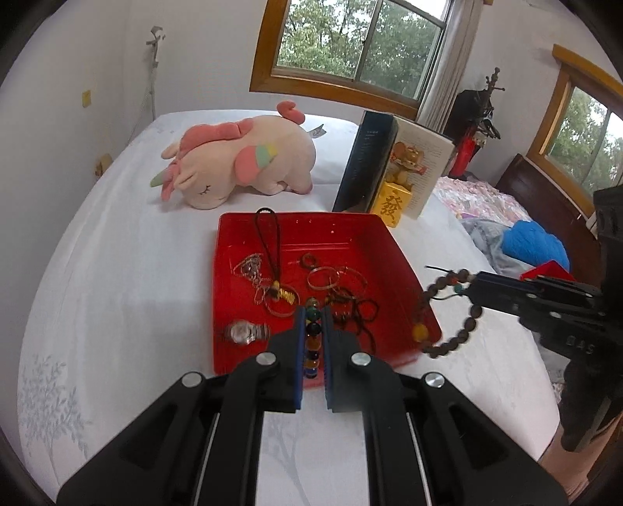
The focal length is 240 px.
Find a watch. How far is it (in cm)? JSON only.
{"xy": [243, 332], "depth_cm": 25.9}
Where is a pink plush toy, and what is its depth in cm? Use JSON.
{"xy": [241, 160], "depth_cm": 35.2}
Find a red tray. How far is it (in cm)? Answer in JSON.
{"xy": [393, 249], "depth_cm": 33.8}
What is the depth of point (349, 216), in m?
0.370
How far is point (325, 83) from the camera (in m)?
1.486
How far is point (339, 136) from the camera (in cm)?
86.1
